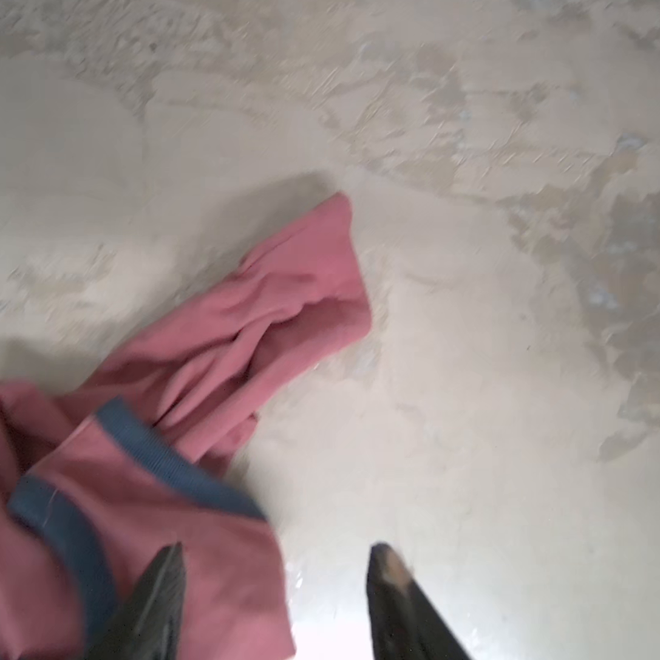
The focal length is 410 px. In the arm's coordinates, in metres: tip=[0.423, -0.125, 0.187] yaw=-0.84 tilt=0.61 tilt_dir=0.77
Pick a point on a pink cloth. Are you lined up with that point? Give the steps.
Pink cloth: pixel (202, 368)
Where the gripper would land if lowered straight down: (278, 459)
Offset right in the picture ≈ -0.042 m
Offset up in the picture ≈ 0.052 m
Picture right, in the arm's axes = (cos(yaw), sin(yaw)) = (cos(-0.84), sin(-0.84)) = (0.667, -0.745)
Picture up, in the arm's axes = (-sin(yaw), cos(yaw)) = (0.745, 0.667)
Move = offset right × picture right + offset up × picture up = -0.042 × (0.667, -0.745) + 0.052 × (0.745, 0.667) = (0.011, 0.066) m
New position = tip + move = (0.423, -0.125) + (0.011, 0.066) = (0.434, -0.059) m
Length of the move = √(0.011² + 0.066²) = 0.067 m
Lined up (within 0.02 m)? 0.067 ≥ 0.02, so no
